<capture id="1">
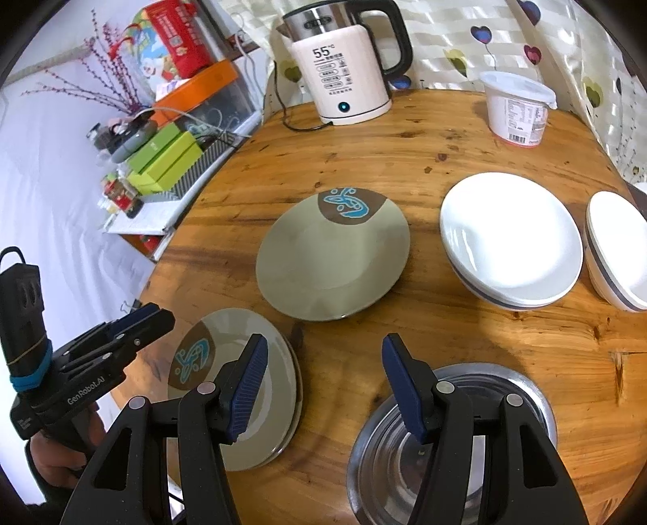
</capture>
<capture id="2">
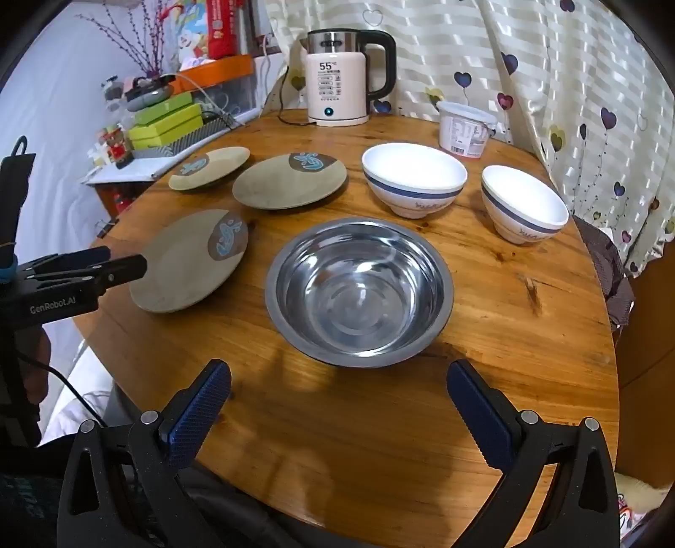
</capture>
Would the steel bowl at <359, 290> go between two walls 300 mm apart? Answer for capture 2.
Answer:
yes
